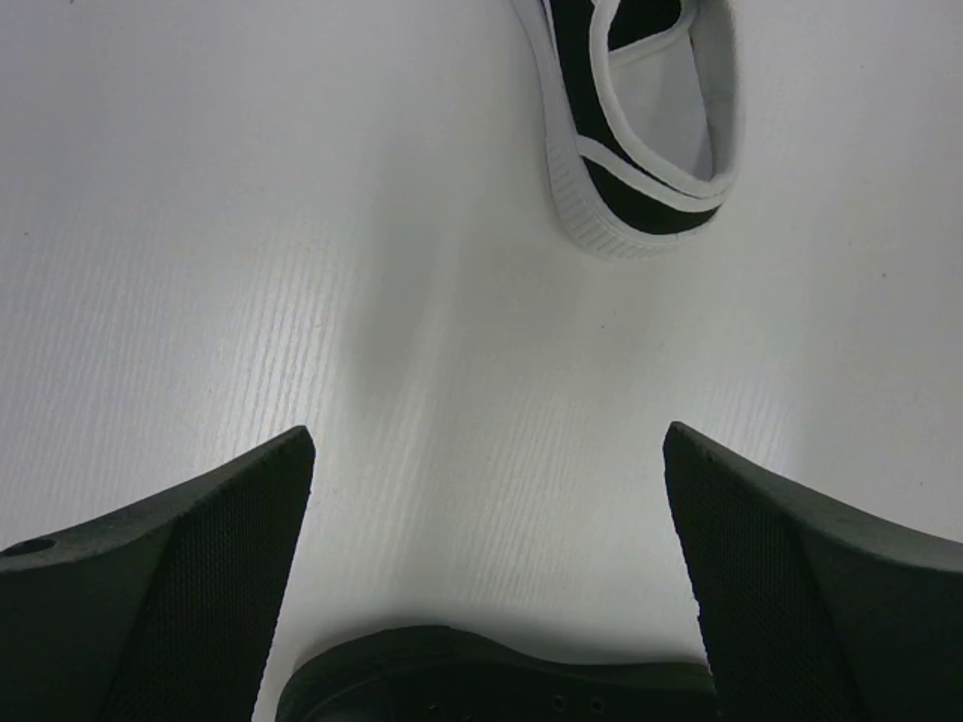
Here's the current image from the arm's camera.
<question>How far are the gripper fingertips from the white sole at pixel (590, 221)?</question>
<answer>Approx. 148 mm</answer>
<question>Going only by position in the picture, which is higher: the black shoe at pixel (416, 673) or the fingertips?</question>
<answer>The fingertips</answer>
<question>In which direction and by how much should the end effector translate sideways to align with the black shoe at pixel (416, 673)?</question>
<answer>33 mm to the left</answer>
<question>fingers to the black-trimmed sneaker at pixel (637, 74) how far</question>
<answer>Approx. 194 mm</answer>
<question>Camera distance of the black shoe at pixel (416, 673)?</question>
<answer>Approx. 276 mm</answer>
